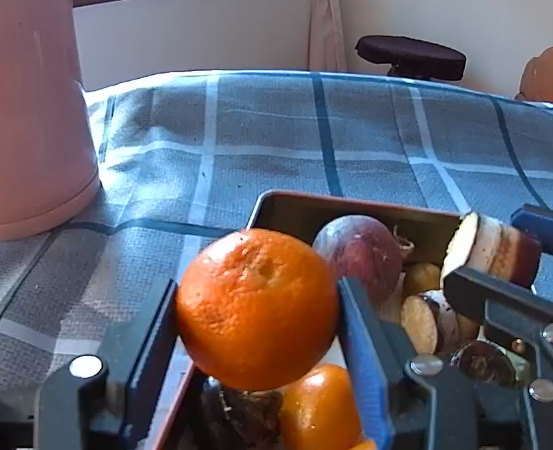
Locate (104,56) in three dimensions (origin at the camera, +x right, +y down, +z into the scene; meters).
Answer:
(-0.511, -0.493, 1.063)

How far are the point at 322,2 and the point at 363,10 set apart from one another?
32.5 cm

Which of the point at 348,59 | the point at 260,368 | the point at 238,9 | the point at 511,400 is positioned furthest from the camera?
the point at 348,59

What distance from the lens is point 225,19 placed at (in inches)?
60.06

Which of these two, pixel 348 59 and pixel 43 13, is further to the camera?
pixel 348 59

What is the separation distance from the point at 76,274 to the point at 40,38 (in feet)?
0.516

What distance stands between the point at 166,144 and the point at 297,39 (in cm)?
206.3

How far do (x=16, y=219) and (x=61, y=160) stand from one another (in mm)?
54

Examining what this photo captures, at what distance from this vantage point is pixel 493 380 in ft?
0.503

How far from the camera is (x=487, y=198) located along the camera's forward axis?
317 millimetres

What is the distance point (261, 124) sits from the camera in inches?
14.01

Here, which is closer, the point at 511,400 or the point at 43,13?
the point at 511,400

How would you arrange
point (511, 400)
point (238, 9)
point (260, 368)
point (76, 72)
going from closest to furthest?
point (511, 400), point (260, 368), point (76, 72), point (238, 9)

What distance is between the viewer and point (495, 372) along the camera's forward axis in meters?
0.156

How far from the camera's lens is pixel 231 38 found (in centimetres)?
161.0

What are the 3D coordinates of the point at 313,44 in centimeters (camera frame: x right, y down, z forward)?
(23.0, -106.5, 225.5)

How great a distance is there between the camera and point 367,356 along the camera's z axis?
0.087 meters

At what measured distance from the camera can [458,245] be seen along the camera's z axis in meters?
0.140

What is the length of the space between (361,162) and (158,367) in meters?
0.287

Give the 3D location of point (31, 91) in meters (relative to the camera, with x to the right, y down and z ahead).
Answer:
(-0.163, -0.085, 0.226)

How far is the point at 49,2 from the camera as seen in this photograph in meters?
0.212

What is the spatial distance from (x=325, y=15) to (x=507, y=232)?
2.347 m
